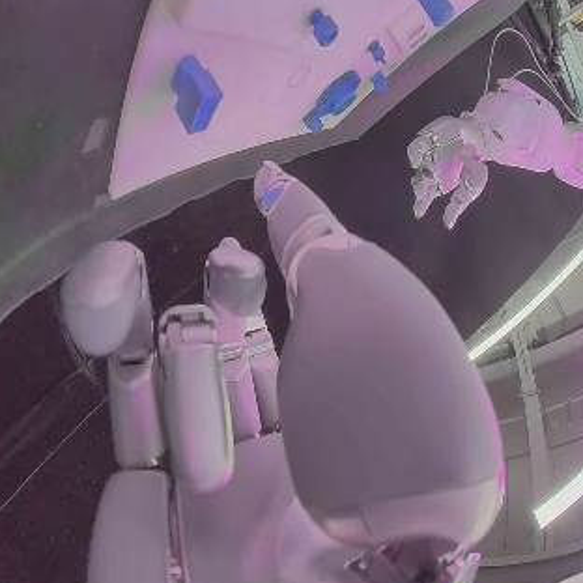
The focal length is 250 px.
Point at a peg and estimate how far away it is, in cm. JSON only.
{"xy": [197, 92], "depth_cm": 9.6}
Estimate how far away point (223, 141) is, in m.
0.208
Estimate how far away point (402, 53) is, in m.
0.273
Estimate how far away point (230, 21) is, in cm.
8.1
